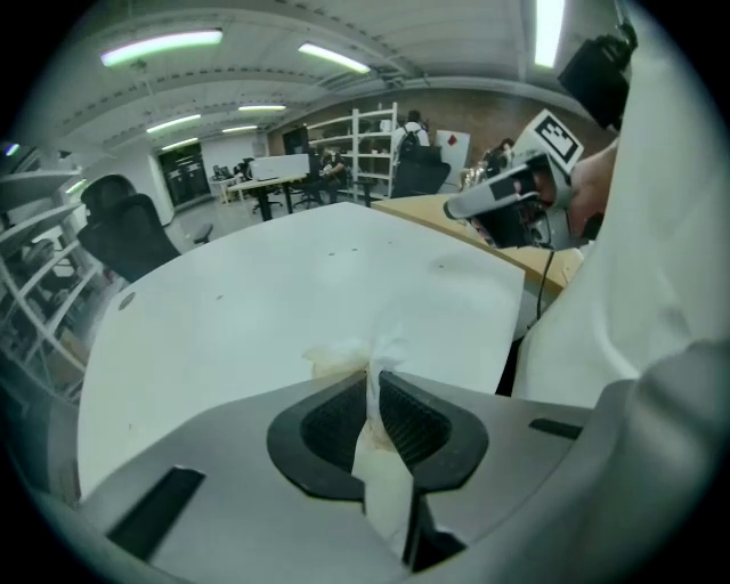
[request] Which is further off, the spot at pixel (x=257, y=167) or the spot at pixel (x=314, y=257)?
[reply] spot at pixel (x=257, y=167)
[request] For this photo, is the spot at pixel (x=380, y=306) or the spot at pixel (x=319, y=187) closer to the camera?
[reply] spot at pixel (x=380, y=306)
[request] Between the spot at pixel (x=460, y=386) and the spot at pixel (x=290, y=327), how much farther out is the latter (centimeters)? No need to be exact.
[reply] 5
